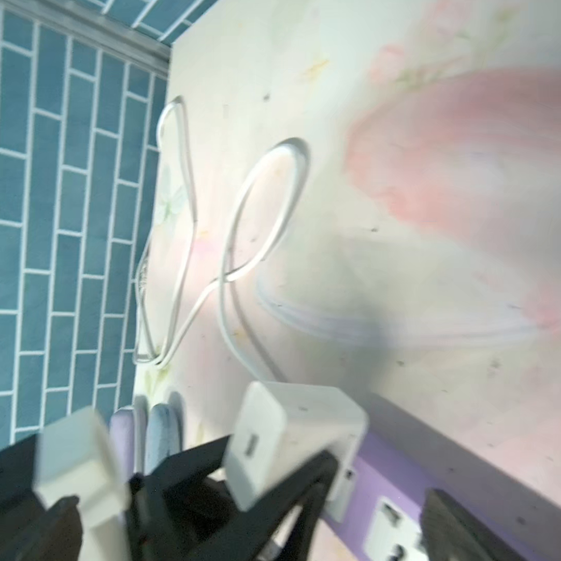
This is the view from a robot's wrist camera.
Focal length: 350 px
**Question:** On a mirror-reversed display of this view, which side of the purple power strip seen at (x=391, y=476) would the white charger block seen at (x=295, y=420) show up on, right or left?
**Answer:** Right.

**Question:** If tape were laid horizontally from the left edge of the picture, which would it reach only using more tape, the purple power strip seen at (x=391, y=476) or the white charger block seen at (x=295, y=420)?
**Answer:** The purple power strip.

